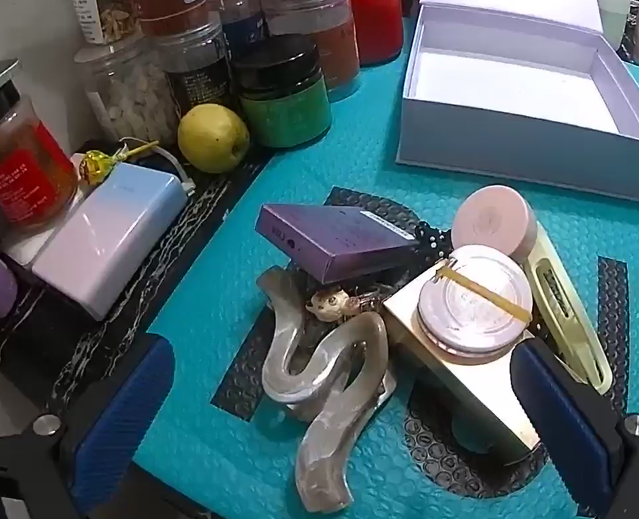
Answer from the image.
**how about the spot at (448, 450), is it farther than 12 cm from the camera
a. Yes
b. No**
a. Yes

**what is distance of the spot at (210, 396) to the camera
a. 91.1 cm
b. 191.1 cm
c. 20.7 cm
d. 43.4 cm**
c. 20.7 cm

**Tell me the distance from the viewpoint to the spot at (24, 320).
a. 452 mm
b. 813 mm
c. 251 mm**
c. 251 mm

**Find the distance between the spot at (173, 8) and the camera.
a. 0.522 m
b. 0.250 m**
b. 0.250 m

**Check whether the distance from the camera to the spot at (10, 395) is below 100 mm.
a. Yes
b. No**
b. No

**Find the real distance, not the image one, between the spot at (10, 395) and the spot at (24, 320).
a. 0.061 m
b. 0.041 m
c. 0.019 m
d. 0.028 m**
a. 0.061 m

